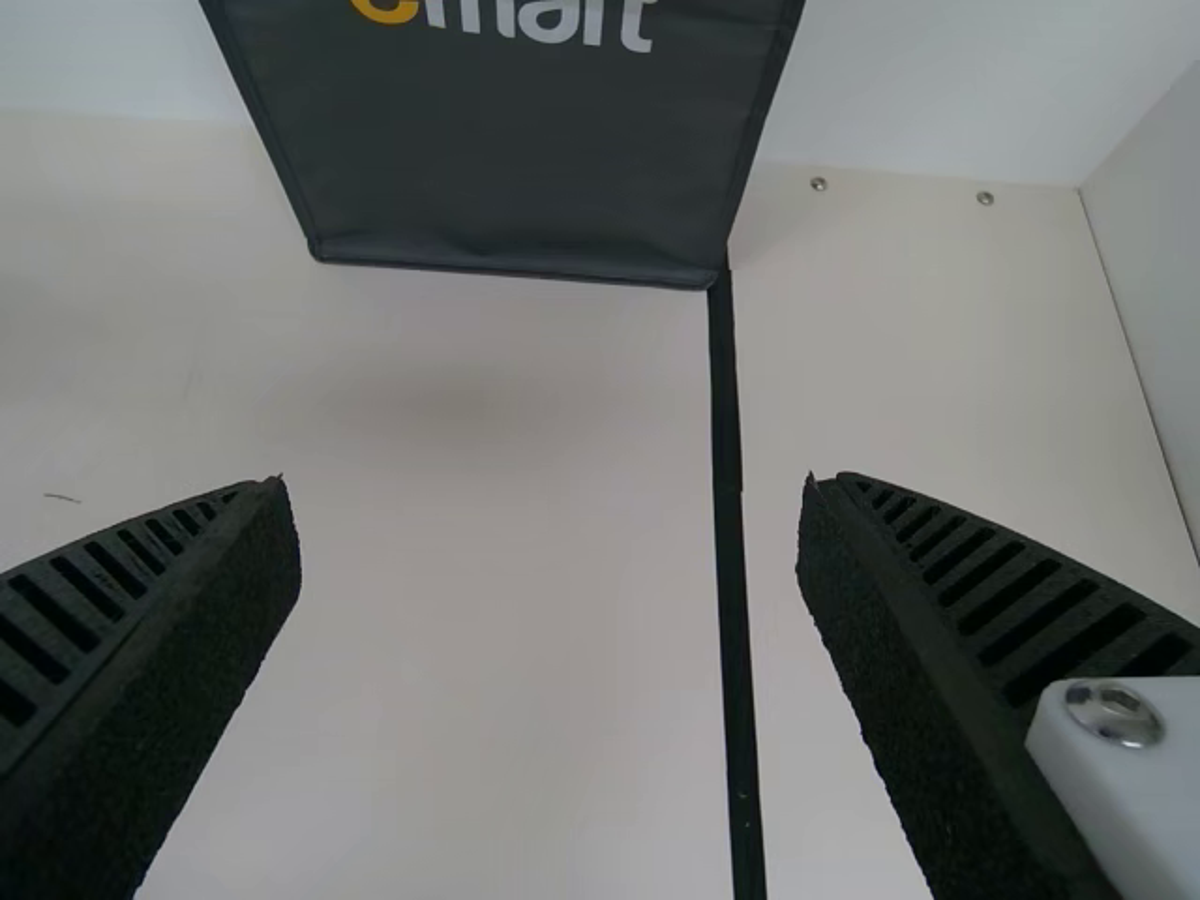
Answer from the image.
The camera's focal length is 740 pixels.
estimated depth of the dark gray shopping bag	16.9 inches
